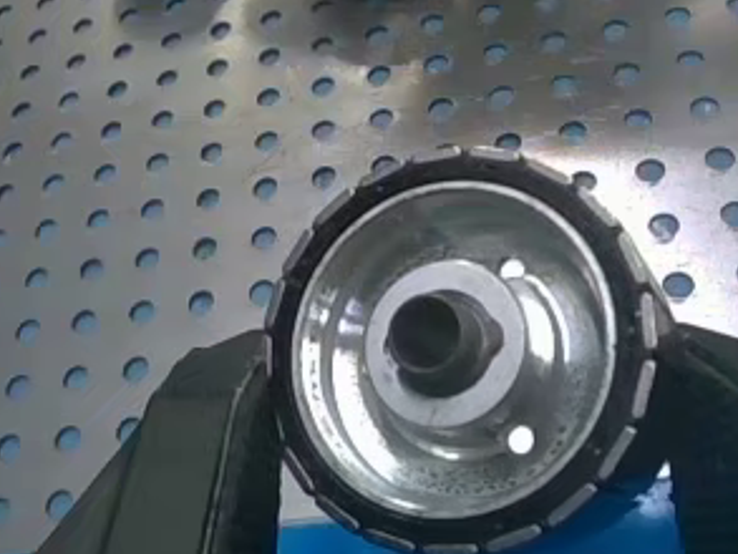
Question: Estimate how far from the lens the point at (273, 482) is. [metres] Reply in plain English.
Answer: In camera coordinates, the point at (273, 482) has a depth of 0.10 m.

Question: Looking at this photo, is the point at (605, 79) farther from the camera than the roller at (472, 353)?
Answer: Yes

Question: Find the depth of the point at (232, 94). [metres] Reply in plain English.
Answer: Seen from the camera, the point at (232, 94) lies at a depth of 0.27 m.

Question: distance from camera to the point at (119, 411) in metres? Reply in plain English.
Answer: The distance between the lens and the point at (119, 411) is 0.22 m.

Question: Tell me how far into the scene the point at (49, 217) sits, measured from the camera. [metres] Reply in plain English.
Answer: The z-distance from the camera to the point at (49, 217) is 0.26 m.

